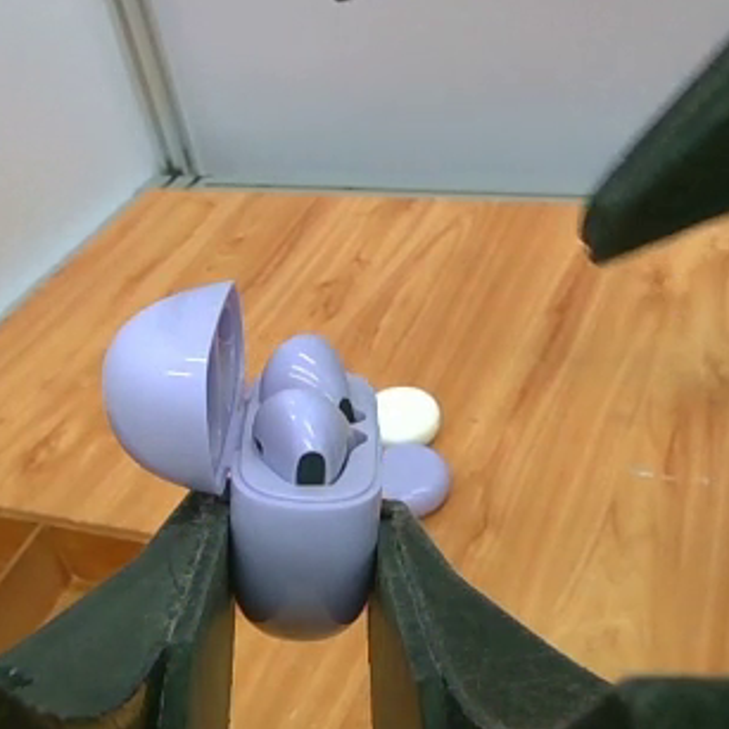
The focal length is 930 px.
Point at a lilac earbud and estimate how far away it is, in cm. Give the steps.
Position in the image: (300, 428)
Edges: (252, 436), (350, 436)
Apparent size = 350 - 252 = 98 px
Actual size ≈ 1.3 cm
Distance from the camera = focal length × actual size / apparent size = 930 × 1.3 / 98 = 12.3 cm
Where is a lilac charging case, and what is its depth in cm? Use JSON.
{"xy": [184, 404], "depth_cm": 11.6}
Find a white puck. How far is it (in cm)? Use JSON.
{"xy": [404, 409], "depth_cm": 54.9}
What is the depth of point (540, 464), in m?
0.521
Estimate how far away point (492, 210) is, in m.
0.756
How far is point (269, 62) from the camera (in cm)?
88.8
